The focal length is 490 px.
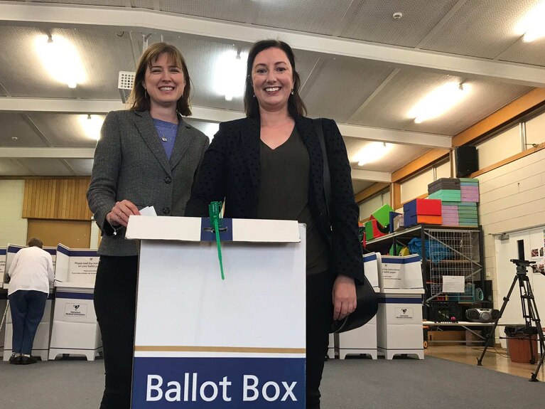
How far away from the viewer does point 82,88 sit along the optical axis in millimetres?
7387

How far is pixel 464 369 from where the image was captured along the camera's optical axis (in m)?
4.83

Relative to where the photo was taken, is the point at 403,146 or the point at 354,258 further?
the point at 403,146

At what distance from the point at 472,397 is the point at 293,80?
295cm

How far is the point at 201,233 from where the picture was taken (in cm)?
96

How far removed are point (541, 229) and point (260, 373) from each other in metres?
7.08

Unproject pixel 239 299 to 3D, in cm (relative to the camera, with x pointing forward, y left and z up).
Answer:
(97, 7, -19)

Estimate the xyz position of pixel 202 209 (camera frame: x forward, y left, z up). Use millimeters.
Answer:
(1229, 176, -12)

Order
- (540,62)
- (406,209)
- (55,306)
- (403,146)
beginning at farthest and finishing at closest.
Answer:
(403,146) → (406,209) → (540,62) → (55,306)

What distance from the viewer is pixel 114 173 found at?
1315 mm

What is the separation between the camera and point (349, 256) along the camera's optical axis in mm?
1194

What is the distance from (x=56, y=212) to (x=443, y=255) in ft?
31.7

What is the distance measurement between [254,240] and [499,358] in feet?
19.7

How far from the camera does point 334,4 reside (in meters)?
5.24

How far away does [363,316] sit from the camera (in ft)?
3.98

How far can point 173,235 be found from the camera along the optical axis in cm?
95

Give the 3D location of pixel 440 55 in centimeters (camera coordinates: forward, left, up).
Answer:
(627, -214, 190)

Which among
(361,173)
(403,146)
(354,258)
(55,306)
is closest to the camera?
(354,258)

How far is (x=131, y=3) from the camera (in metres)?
5.39

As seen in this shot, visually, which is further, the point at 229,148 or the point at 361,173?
the point at 361,173

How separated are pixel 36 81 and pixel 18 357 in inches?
160

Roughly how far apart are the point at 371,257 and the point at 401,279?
2.01 feet

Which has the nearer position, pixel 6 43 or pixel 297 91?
pixel 297 91
